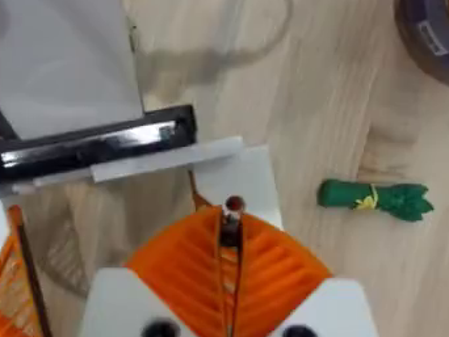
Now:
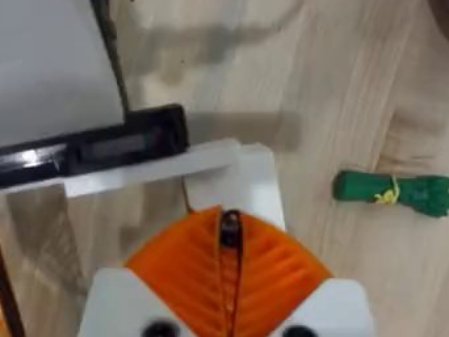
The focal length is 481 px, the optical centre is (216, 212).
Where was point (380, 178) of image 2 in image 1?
[360, 185]
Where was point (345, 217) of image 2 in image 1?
[330, 222]
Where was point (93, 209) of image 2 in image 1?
[97, 218]
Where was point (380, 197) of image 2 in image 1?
[360, 202]
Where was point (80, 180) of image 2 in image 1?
[106, 167]
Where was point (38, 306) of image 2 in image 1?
hidden
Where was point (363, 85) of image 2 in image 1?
[341, 103]
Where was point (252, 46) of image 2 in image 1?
[242, 68]
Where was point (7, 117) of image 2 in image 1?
[48, 109]
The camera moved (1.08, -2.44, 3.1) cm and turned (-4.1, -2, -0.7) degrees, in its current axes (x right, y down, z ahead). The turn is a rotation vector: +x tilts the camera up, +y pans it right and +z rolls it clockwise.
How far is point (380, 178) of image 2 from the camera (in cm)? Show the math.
Match in image 1: (360, 185)
Lens distortion: small
Corrected for the turn = (360, 185) rotated by (4.1, 2, 0.7) degrees = (380, 152)
Disparity in y = 152 - 178 = -26 px
Pixels from centre = 152 - 212 = -60 px
Depth = (focal length × move down - pixels from centre × move ahead) / disparity = (481 × (-2.44) - (-60) × 3.1) / (-26) = (-1173.64 - (-186)) / (-26) = -987.64 / (-26) = 38.0 cm
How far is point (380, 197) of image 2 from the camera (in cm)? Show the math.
Match in image 1: (360, 202)
Lens distortion: small
Corrected for the turn = (360, 202) rotated by (4.1, 2, 0.7) degrees = (379, 169)
Disparity in y = 169 - 197 = -28 px
Pixels from centre = 169 - 212 = -43 px
Depth = (focal length × move down - pixels from centre × move ahead) / disparity = (481 × (-2.44) - (-43) × 3.1) / (-28) = (-1173.64 - (-133.3)) / (-28) = -1040.34 / (-28) = 37.2 cm
